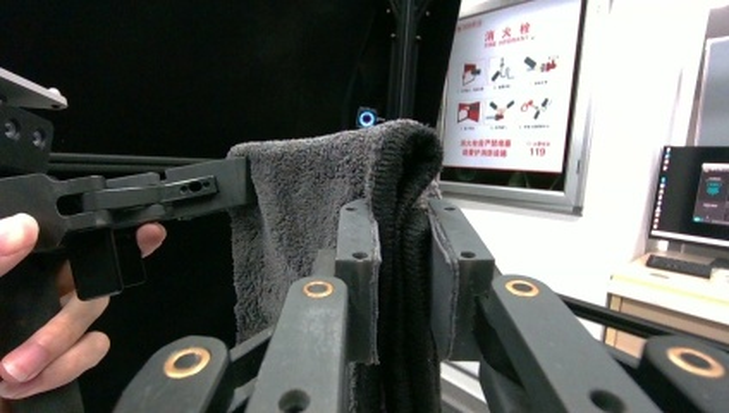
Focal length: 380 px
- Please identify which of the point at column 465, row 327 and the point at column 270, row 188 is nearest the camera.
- the point at column 465, row 327
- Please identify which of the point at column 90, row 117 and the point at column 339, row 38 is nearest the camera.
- the point at column 90, row 117
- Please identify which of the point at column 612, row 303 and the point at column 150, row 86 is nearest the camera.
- the point at column 150, row 86
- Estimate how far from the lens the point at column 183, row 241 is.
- about 111.7 cm
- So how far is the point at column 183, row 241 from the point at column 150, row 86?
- about 44.5 cm
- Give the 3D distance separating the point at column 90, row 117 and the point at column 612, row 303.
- about 156.6 cm
